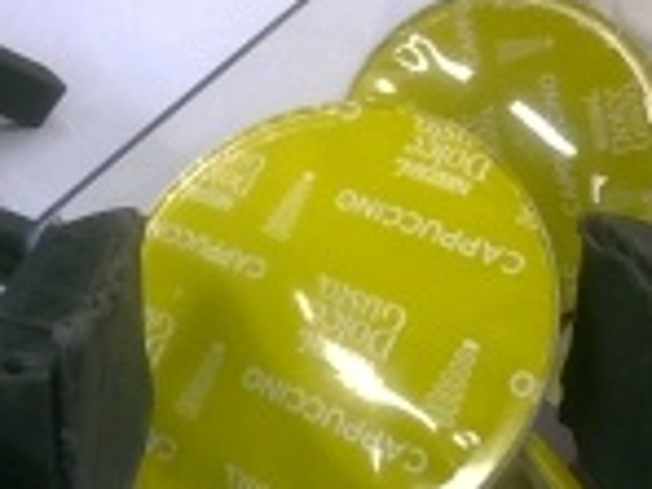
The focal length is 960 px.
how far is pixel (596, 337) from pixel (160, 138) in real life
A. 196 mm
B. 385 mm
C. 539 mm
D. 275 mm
D
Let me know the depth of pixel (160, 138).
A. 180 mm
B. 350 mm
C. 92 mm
B
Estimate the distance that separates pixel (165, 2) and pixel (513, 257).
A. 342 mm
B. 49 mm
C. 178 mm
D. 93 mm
A
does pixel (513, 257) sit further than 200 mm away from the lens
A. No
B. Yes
A
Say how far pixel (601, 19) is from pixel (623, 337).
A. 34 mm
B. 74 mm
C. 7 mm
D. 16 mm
B
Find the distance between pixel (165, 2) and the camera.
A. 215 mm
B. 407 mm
B
